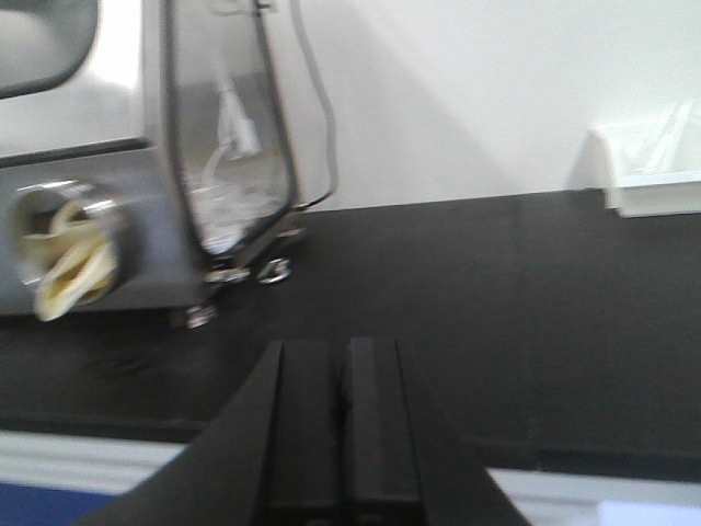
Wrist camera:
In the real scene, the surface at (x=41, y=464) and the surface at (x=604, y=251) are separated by 707 mm, point to point.
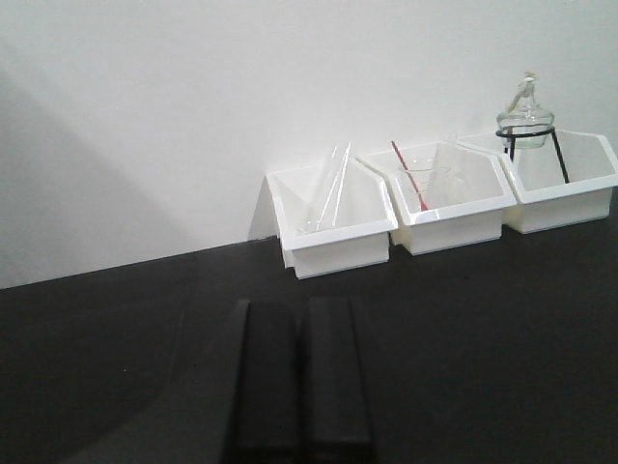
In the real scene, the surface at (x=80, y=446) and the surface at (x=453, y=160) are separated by 638 mm, point to point.
